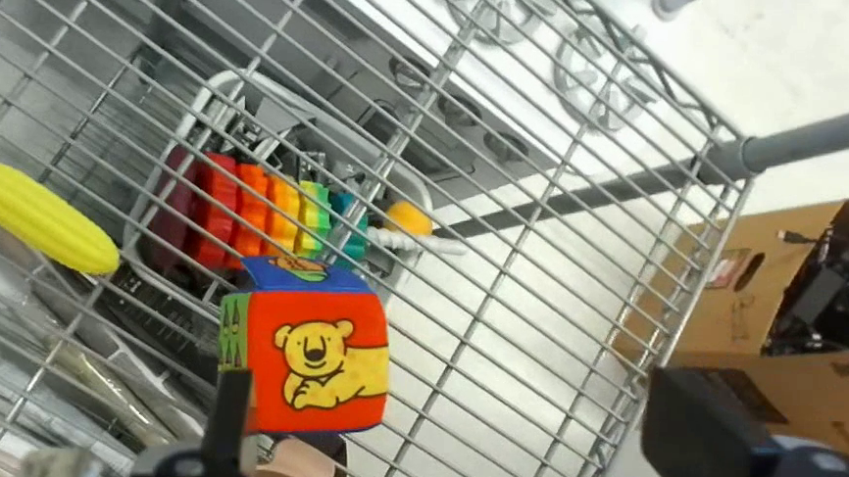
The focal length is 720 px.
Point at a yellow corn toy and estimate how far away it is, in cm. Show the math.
Position in the image: (15, 200)
Edges: (27, 244), (59, 197)
Apparent size = √((59 - 27)² + (244 - 197)²) = 57 px
Actual size ≈ 3.1 cm
Depth = focal length · actual size / apparent size = 720 · 3.1 / 57 = 39.2 cm
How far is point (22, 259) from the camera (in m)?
0.92
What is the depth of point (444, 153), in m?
0.92
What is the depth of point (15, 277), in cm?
91.9
